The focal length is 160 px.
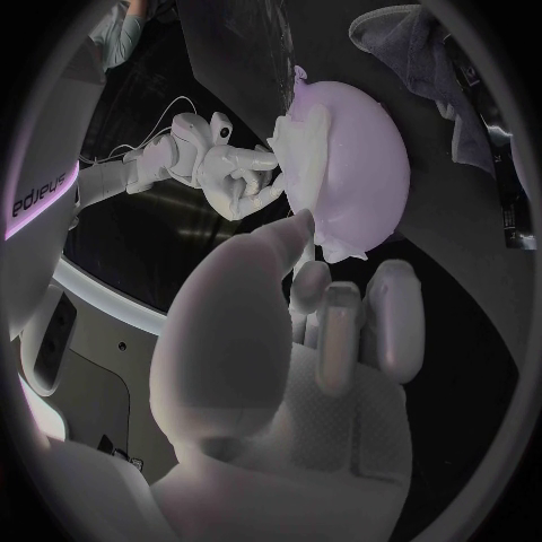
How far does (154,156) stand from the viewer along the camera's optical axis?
0.227 meters

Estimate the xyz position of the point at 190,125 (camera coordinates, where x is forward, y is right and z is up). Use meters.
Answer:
(0.196, -0.142, 0.201)

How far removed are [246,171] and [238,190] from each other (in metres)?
0.032

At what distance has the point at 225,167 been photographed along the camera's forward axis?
20.5 cm

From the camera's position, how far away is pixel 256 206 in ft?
0.803

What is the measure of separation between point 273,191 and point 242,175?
5.5cm

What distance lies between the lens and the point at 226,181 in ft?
0.753

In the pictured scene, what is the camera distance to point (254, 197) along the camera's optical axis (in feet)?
0.785

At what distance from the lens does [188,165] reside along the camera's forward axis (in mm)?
234

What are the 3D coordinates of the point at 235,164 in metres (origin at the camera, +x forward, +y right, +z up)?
(0.197, -0.054, 0.124)

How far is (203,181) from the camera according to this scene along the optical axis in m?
0.231

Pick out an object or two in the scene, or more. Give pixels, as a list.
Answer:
- balloon (366, 147)

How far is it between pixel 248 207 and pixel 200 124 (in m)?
0.156

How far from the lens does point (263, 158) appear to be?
190 millimetres
